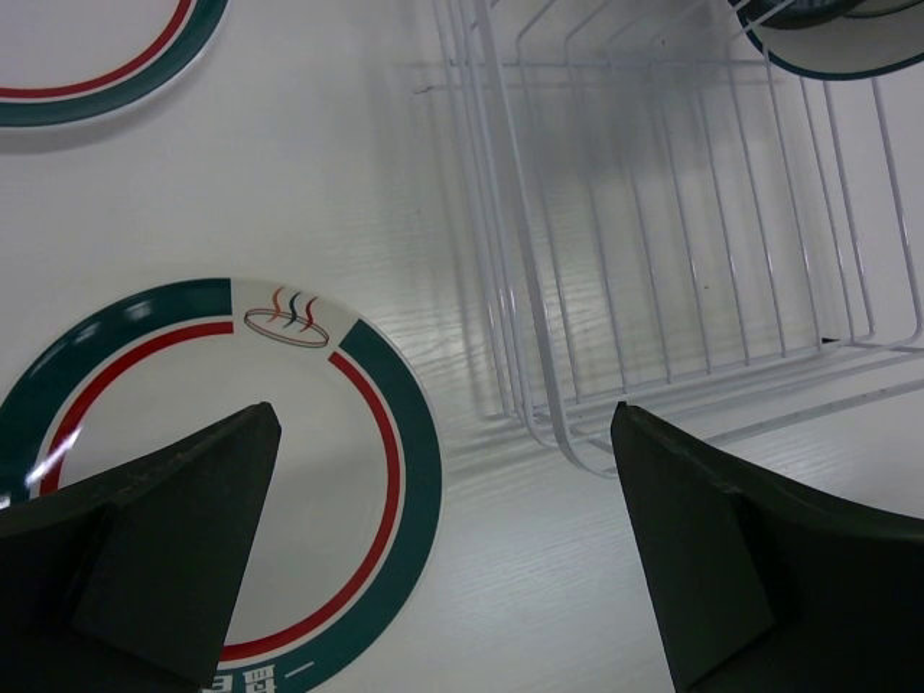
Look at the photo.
- Say whether the arm needs to shift left or right to align with the rack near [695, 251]. Reply in plain English.
- My answer: right.
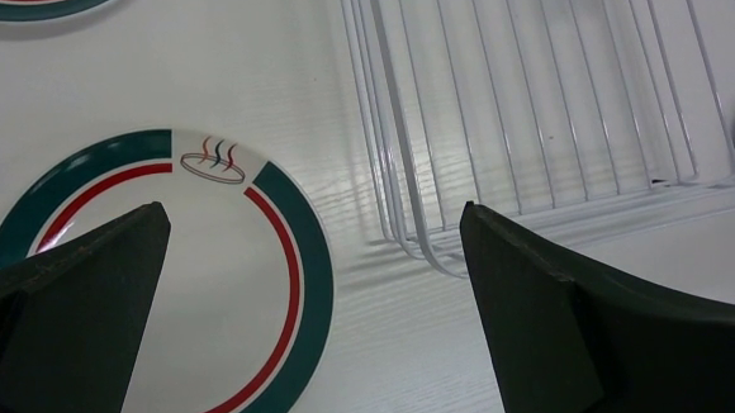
- Say whether the arm needs to shift left or right to align with the rack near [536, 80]. Reply in plain English.
- My answer: right.
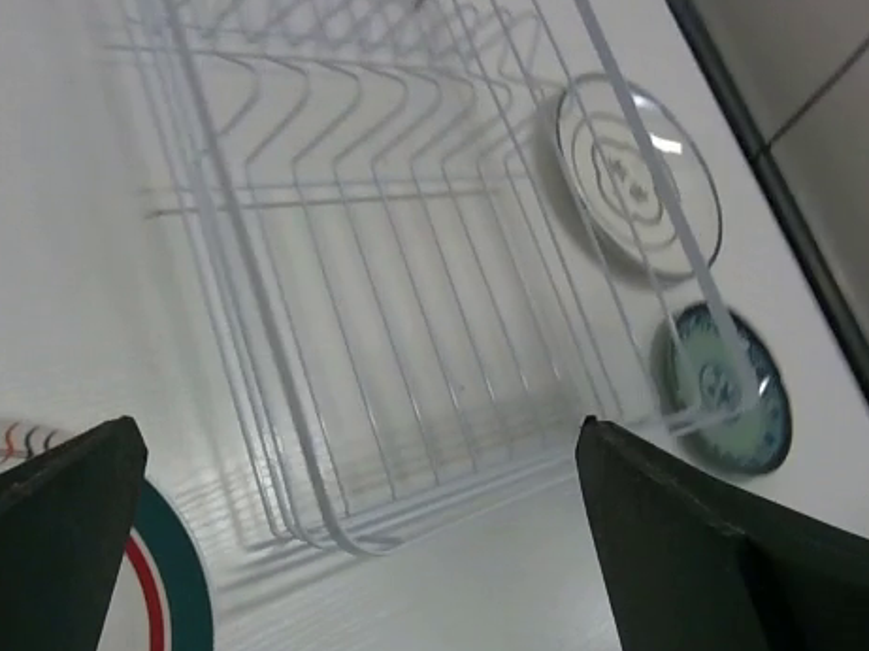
- Say whether the arm needs to shift left or right to align with the rack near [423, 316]. Reply in plain English.
- My answer: right.
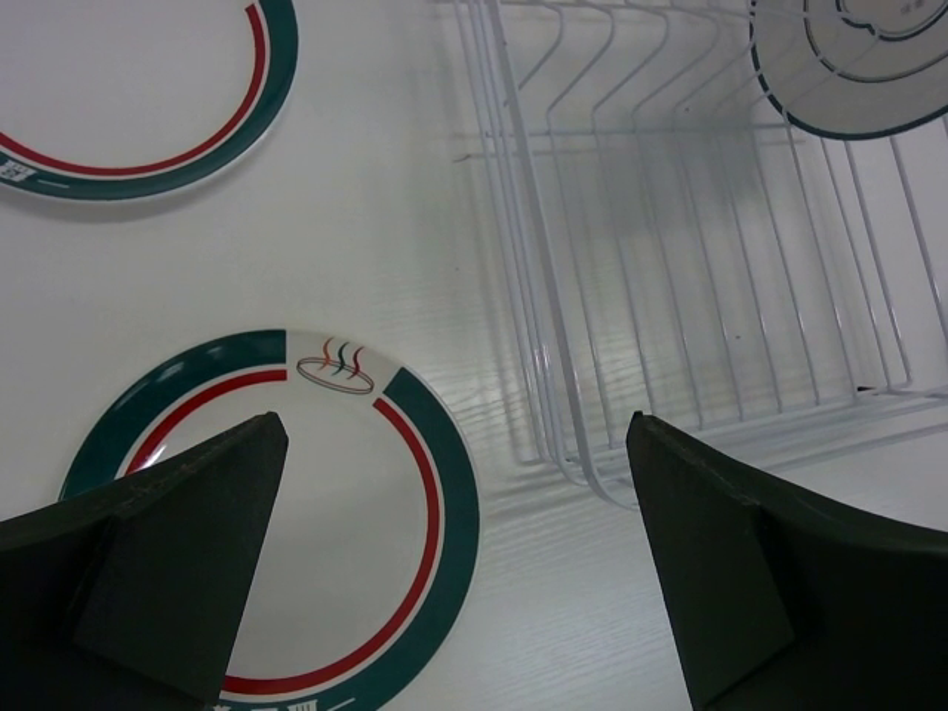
- Say whether the arm needs to shift left or right to align with the rack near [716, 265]. Reply in plain English.
- My answer: right.
